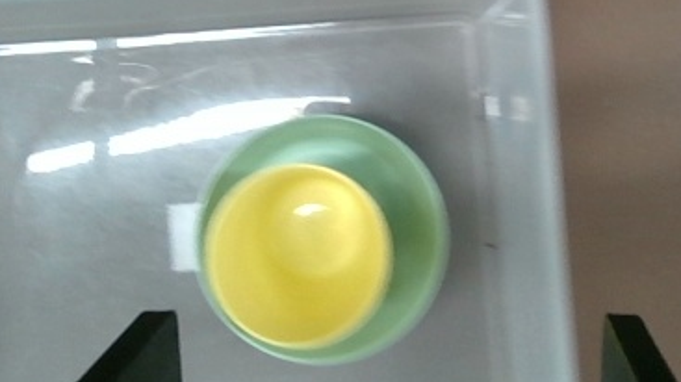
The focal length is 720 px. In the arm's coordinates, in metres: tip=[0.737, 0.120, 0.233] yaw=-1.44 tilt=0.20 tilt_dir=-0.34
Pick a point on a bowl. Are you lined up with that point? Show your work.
Bowl: pixel (416, 227)
Going straight down, the gripper lands at: (384, 261)
Offset right in the image ≈ 0.016 m
Offset up in the image ≈ 0.010 m
Image right, in the arm's axes = (cos(yaw), sin(yaw)) = (cos(-1.44), sin(-1.44)) = (0.130, -0.991)
Image up, in the arm's axes = (-sin(yaw), cos(yaw)) = (0.991, 0.130)
Move = offset right * image right + offset up * image up = 0.016 * (0.130, -0.991) + 0.010 * (0.991, 0.130) = (0.012, -0.015) m
New position = tip + move = (0.737, 0.120) + (0.012, -0.015) = (0.749, 0.105) m
Length of the move = sqrt(0.012^2 + (-0.015)^2) = 0.019 m
Lined up (within 0.02 m)? 0.019 < 0.02, so yes
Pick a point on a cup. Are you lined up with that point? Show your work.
Cup: pixel (299, 254)
Going straight down, the gripper lands at: (384, 261)
Offset right in the image ≈ -0.040 m
Offset up in the image ≈ -0.002 m
Image right, in the arm's axes = (cos(yaw), sin(yaw)) = (cos(-1.44), sin(-1.44)) = (0.130, -0.991)
Image up, in the arm's axes = (-sin(yaw), cos(yaw)) = (0.991, 0.130)
Move = offset right * image right + offset up * image up = -0.040 * (0.130, -0.991) + (-0.002) * (0.991, 0.130) = (-0.007, 0.039) m
New position = tip + move = (0.737, 0.120) + (-0.007, 0.039) = (0.730, 0.159) m
Length of the move = sqrt((-0.007)^2 + 0.039^2) = 0.040 m
Lined up (within 0.02 m)? 0.040 >= 0.02, so no
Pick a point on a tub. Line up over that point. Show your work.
Tub: pixel (540, 115)
Going straight down, the gripper lands at: (384, 261)
Offset right in the image ≈ 0.067 m
Offset up in the image ≈ 0.060 m
Image right, in the arm's axes = (cos(yaw), sin(yaw)) = (cos(-1.44), sin(-1.44)) = (0.130, -0.991)
Image up, in the arm's axes = (-sin(yaw), cos(yaw)) = (0.991, 0.130)
Move = offset right * image right + offset up * image up = 0.067 * (0.130, -0.991) + 0.060 * (0.991, 0.130) = (0.068, -0.059) m
New position = tip + move = (0.737, 0.120) + (0.068, -0.059) = (0.805, 0.061) m
Length of the move = sqrt(0.068^2 + (-0.059)^2) = 0.090 m
Lined up already (within 0.02 m)? 0.090 >= 0.02, so no
